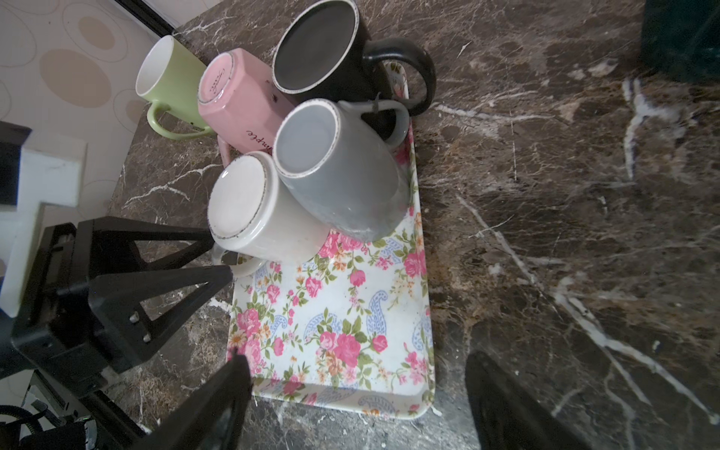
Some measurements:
If you compare how far the floral tray located at <331, 332> and the black mug located at <328, 60> are from the gripper's fingertips, which one is farther? The black mug
To steer the gripper toward the pink mug located at <243, 107>, which vertical direction in the image is correct? Up
In the camera image, which side of the pink mug located at <243, 107> is the gripper on: left or right? Right
With a forward move of 7 cm, do the fingertips end up beyond where they'd be level with the pink mug located at <243, 107>? True or false? False
